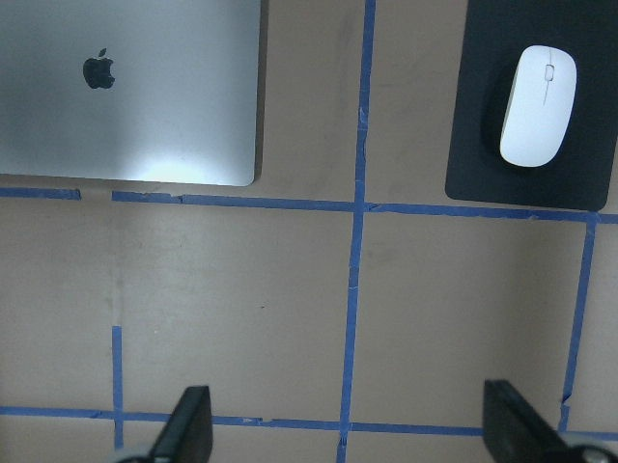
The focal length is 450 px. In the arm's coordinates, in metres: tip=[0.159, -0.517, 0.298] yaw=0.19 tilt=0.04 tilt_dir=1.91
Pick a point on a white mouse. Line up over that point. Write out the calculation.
White mouse: at (537, 116)
Where the gripper would land: (325, 265)
Offset right in the image ≈ 0.200 m
Offset up in the image ≈ 0.140 m
Image right, in the arm's axes = (cos(yaw), sin(yaw)) = (cos(0.19), sin(0.19)) = (0.982, 0.189)
Image up, in the arm's axes = (-sin(yaw), cos(yaw)) = (-0.189, 0.982)
Move = offset right · image right + offset up · image up = 0.200 · (0.982, 0.189) + 0.140 · (-0.189, 0.982) = (0.170, 0.175) m
Goal = tip + move = (0.159, -0.517) + (0.170, 0.175) = (0.329, -0.342) m
Distance to move = √(0.170² + 0.175²) = 0.244 m
Lined up before moving (within 0.02 m)? 0.244 ≥ 0.02, so no
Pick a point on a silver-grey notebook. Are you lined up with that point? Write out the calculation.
Silver-grey notebook: at (121, 89)
Where the gripper would land: (325, 265)
Offset right in the image ≈ -0.193 m
Offset up in the image ≈ 0.180 m
Image right, in the arm's axes = (cos(yaw), sin(yaw)) = (cos(0.19), sin(0.19)) = (0.982, 0.189)
Image up, in the arm's axes = (-sin(yaw), cos(yaw)) = (-0.189, 0.982)
Move = offset right · image right + offset up · image up = -0.193 · (0.982, 0.189) + 0.180 · (-0.189, 0.982) = (-0.224, 0.140) m
Goal = tip + move = (0.159, -0.517) + (-0.224, 0.140) = (-0.065, -0.377) m
Distance to move = √((-0.224)² + 0.140²) = 0.264 m
Lined up (within 0.02 m)? 0.264 ≥ 0.02, so no
